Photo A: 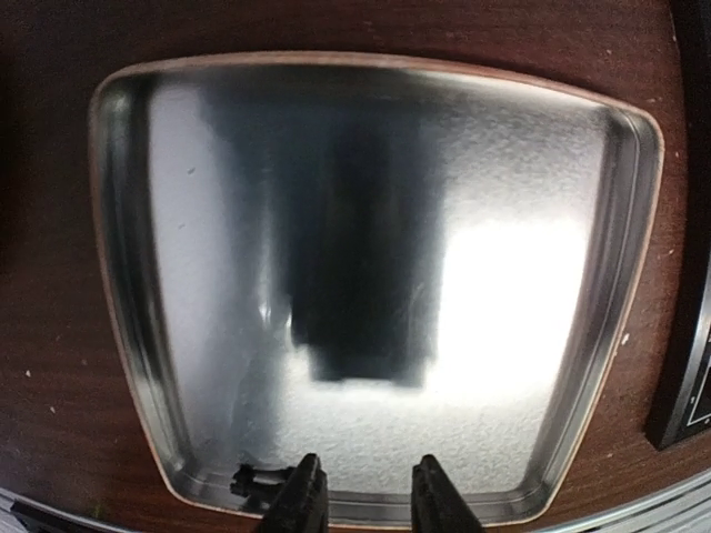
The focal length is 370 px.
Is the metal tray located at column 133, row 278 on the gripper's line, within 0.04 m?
No.
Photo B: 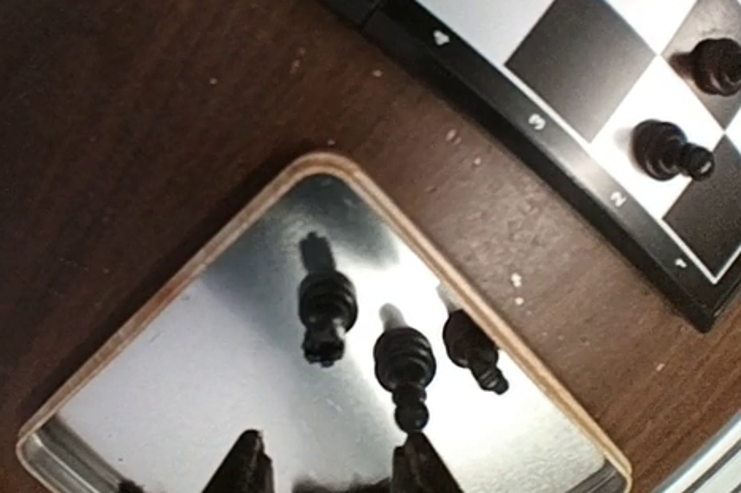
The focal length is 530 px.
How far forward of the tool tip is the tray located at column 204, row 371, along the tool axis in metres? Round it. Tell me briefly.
About 0.06 m, forward only.
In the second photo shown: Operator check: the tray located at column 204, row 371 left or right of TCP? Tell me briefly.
Left!
